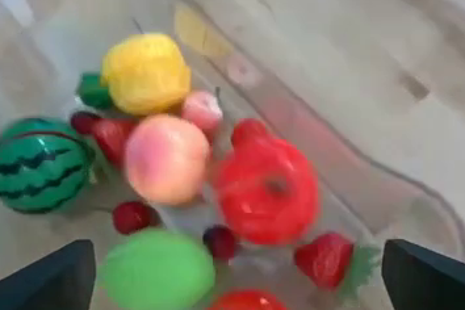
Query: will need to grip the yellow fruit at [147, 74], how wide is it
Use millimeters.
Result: Approx. 51 mm
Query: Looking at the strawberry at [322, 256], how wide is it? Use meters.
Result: Approx. 0.030 m
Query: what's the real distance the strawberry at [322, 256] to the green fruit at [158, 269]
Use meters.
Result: Approx. 0.090 m
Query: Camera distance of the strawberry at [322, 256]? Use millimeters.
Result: Approx. 233 mm
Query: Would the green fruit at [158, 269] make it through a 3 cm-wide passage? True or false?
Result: False
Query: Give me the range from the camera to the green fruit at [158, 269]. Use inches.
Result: Approx. 9.3 in
